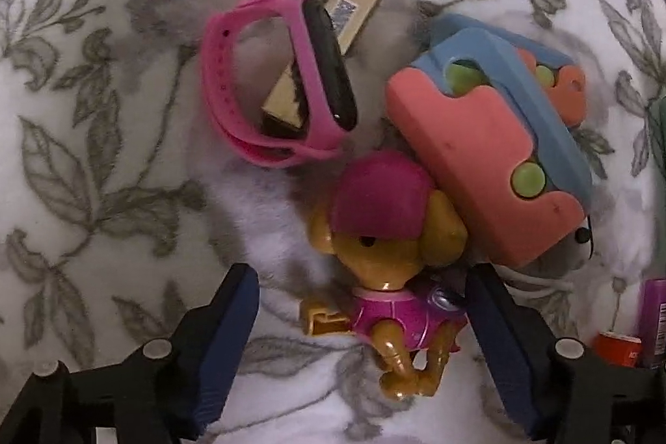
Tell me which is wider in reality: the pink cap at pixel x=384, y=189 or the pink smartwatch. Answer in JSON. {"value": "pink smartwatch"}
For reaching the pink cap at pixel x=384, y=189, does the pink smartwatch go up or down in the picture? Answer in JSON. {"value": "down"}
